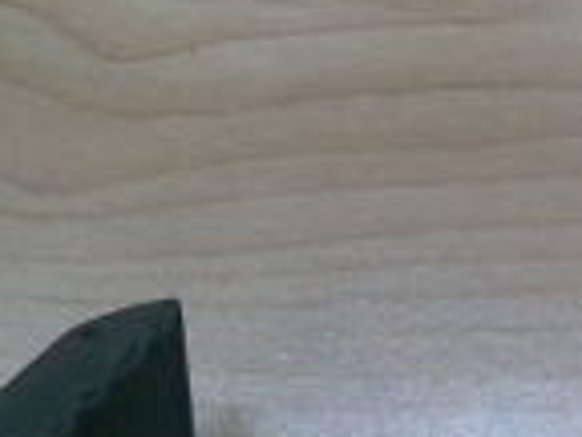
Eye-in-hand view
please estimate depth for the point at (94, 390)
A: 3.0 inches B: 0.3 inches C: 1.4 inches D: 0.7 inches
A: 3.0 inches
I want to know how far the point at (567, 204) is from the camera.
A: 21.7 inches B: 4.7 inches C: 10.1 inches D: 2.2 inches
B: 4.7 inches
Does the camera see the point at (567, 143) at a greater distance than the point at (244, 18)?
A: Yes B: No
B: No
